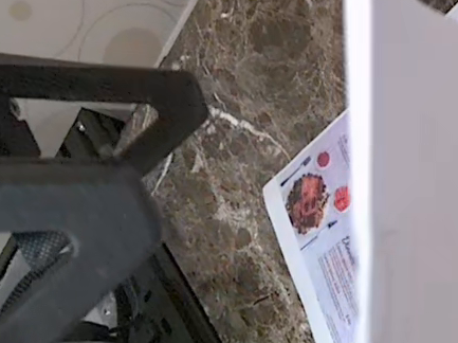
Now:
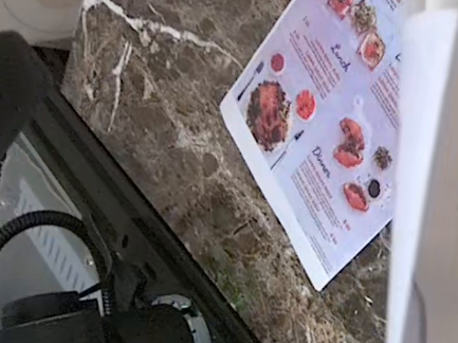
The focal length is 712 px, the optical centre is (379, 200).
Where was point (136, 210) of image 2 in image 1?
[164, 270]
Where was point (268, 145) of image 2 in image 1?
[301, 228]
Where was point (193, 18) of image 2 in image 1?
[252, 110]
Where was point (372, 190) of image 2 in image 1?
hidden
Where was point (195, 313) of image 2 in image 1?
out of view
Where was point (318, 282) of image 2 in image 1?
out of view
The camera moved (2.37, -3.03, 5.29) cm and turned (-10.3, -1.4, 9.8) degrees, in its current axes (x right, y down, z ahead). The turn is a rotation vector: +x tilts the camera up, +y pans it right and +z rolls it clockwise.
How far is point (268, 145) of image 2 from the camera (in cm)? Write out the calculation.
Match in image 1: (301, 228)
Lens distortion: small
Without the rotation = (301, 228) rotated by (10.3, 1.4, -9.8) degrees = (313, 112)
Disparity in x = 313 - 268 = 45 px
Pixels from centre = 313 - 379 = -66 px
Depth = (focal length * move right - pixels from centre * move ahead) / disparity = (712 * 2.37 - (-66) * 5.29) / 45 = (1687.44 - (-349.14)) / 45 = 2036.58 / 45 = 45.3 cm
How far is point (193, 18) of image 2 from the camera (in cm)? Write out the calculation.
Match in image 1: (252, 110)
Lens distortion: small, but non-square pixels can throw off triangulation
Estimated depth: about 48.3 cm
